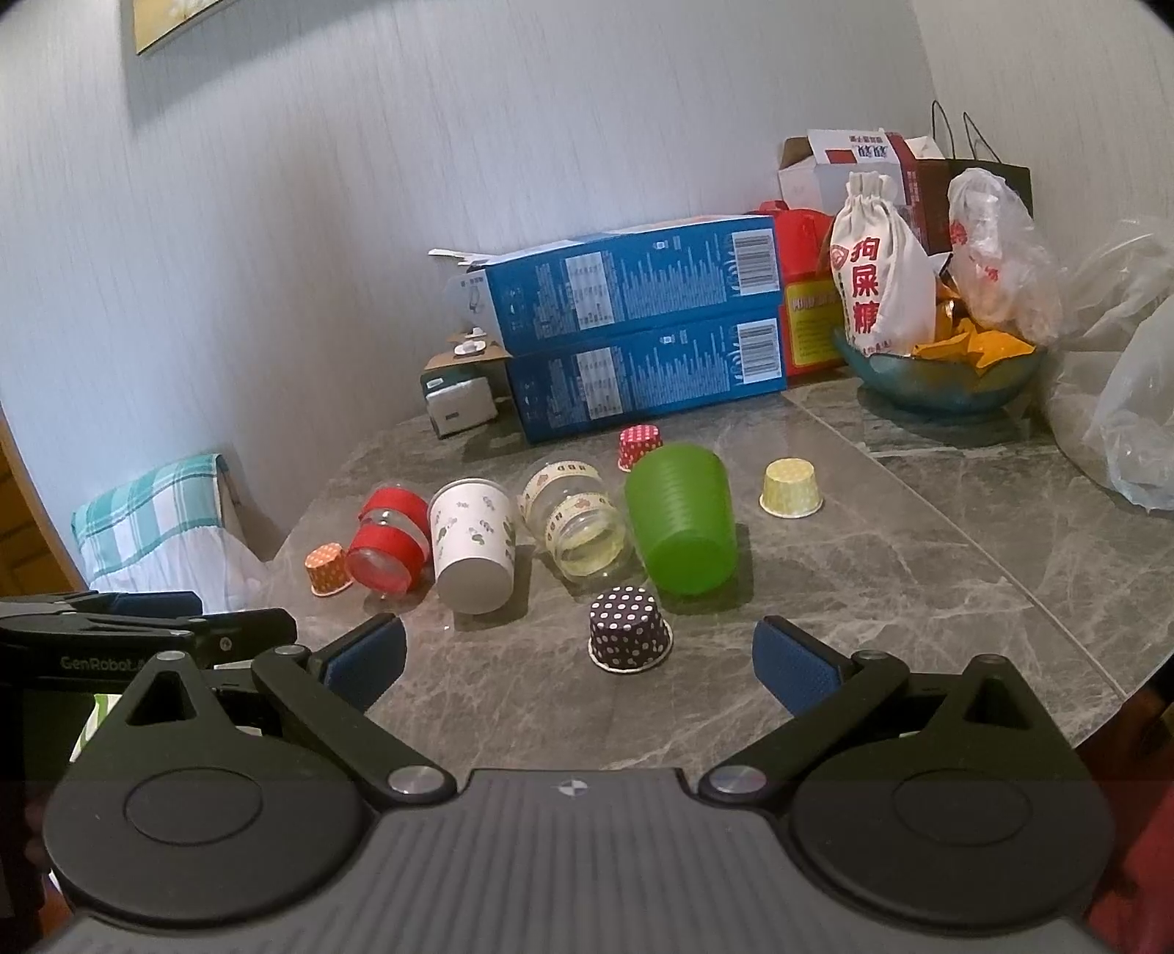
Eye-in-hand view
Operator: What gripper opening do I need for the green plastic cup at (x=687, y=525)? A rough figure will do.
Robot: 66 millimetres.
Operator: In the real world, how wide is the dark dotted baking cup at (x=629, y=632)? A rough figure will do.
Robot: 48 millimetres.
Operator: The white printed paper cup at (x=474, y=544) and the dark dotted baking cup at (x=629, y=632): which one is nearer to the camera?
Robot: The dark dotted baking cup.
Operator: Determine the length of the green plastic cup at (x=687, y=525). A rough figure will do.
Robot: 104 millimetres.
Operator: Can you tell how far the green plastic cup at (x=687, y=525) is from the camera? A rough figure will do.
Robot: 317 millimetres.
